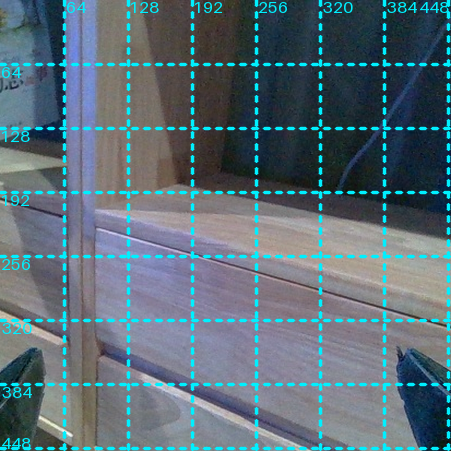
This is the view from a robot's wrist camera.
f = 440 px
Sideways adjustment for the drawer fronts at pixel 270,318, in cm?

Right by 6.8 cm.

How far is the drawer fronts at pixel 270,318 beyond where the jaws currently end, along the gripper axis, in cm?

22.9 cm.

